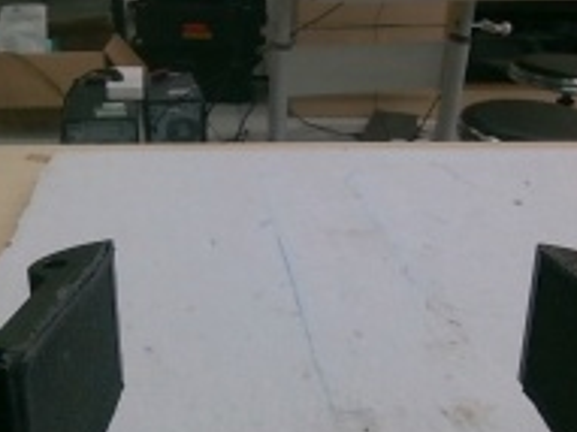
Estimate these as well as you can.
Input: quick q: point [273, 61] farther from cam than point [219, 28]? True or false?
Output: false
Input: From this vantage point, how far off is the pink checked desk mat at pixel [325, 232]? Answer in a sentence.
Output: I can't tell, because I don't see any pink checked desk mat.
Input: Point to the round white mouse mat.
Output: I can't tell, because I don't see any round white mouse mat.
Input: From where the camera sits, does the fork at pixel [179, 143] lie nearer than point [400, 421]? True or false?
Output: No fork in view, so I can't say.
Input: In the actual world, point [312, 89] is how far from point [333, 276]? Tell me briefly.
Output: 177.4 cm
